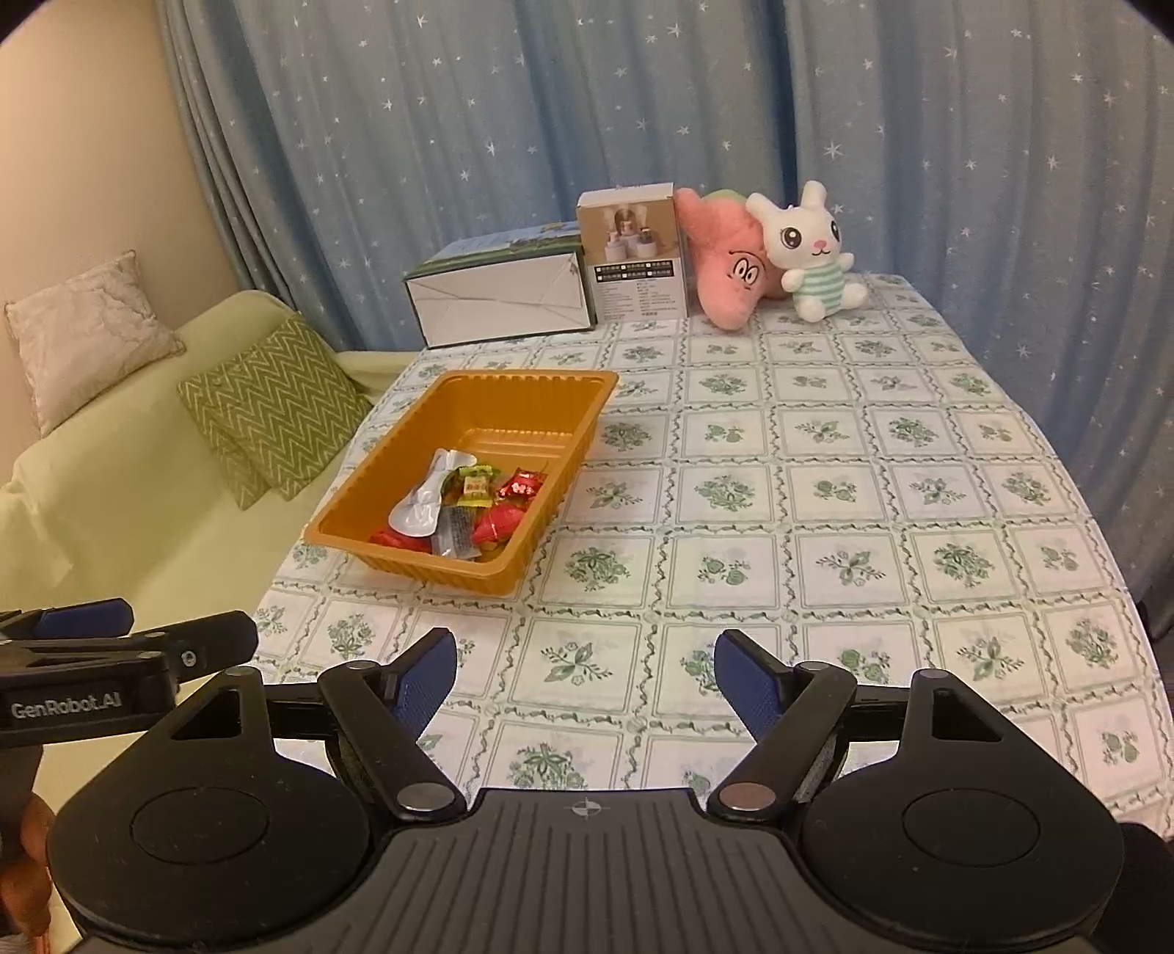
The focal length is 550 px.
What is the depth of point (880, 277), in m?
0.766
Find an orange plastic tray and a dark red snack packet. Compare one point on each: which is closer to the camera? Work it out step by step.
Orange plastic tray: at (515, 419), depth ≈ 59.7 cm
Dark red snack packet: at (499, 521), depth ≈ 44.2 cm
Compare the depths: 44.2 < 59.7
Closer: dark red snack packet
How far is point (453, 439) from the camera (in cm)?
60.4
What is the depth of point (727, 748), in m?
0.309
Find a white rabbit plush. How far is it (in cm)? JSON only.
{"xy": [800, 236], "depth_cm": 60.7}
